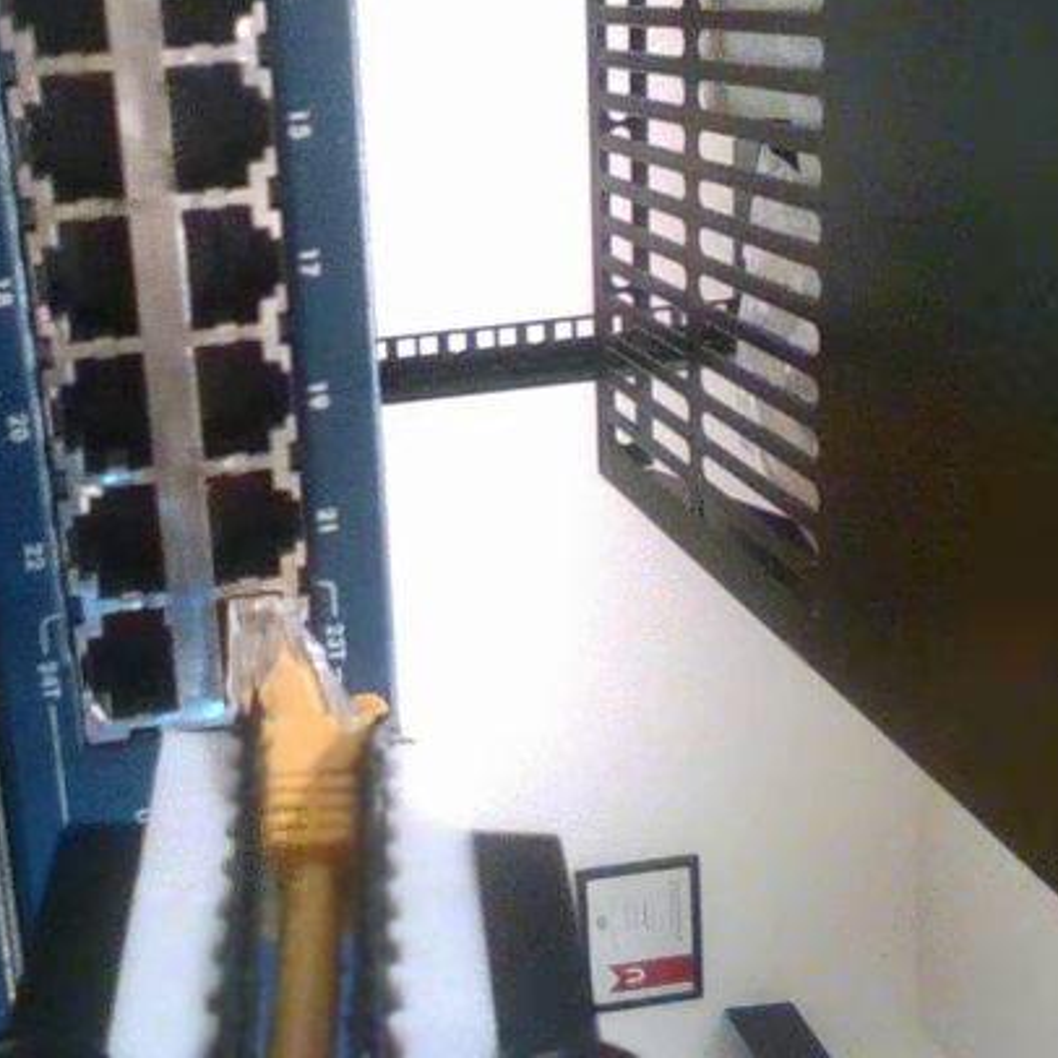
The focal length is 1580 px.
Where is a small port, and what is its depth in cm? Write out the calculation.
Location: (235, 269)
Edges: (229, 209), (238, 323)
Size in pixels = √((238 - 229)² + (323 - 209)²) = 114 px
Real size ≈ 1.2 cm
Distance = focal length × real size / size in pixels = 1580 × 1.2 / 114 = 16.6 cm
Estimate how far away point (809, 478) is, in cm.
41.6
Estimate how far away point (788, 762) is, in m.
2.930
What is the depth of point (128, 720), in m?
0.173
